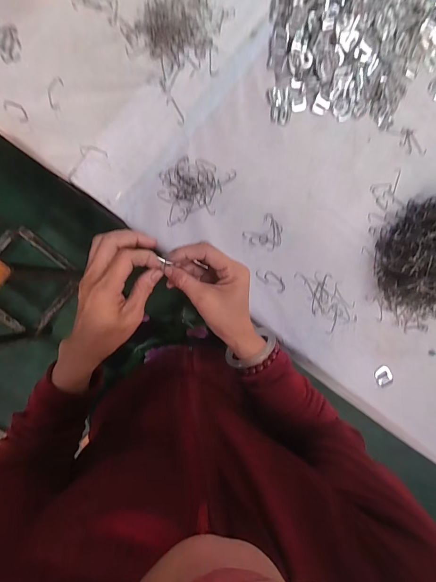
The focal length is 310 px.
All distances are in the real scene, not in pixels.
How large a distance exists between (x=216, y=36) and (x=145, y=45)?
0.113 meters

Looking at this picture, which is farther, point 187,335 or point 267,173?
point 187,335

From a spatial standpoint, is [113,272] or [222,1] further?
[222,1]

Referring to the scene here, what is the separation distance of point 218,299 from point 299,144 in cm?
34.7

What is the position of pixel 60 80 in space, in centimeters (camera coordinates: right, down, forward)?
(-23.5, -31.4, 46.8)

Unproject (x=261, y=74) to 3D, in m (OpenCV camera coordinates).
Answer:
(0.070, -0.349, 0.504)

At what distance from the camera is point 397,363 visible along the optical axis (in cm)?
54.3

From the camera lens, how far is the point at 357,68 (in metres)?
0.504

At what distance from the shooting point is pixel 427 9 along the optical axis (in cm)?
49.7

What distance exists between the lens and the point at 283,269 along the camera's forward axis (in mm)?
514

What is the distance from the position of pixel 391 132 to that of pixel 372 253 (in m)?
0.208

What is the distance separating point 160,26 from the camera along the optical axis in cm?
48.2

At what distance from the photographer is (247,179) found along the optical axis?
1.659 ft

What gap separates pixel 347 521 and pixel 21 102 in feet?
2.063

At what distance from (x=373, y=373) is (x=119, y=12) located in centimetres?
70.9

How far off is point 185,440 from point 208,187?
1.197 feet

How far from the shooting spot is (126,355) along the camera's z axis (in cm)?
56.8

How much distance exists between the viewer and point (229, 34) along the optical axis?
1.638ft

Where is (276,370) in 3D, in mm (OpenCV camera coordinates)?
(67, 91, 360)

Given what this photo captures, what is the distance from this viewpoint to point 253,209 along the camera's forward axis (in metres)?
0.507

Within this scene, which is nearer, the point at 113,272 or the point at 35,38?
the point at 113,272
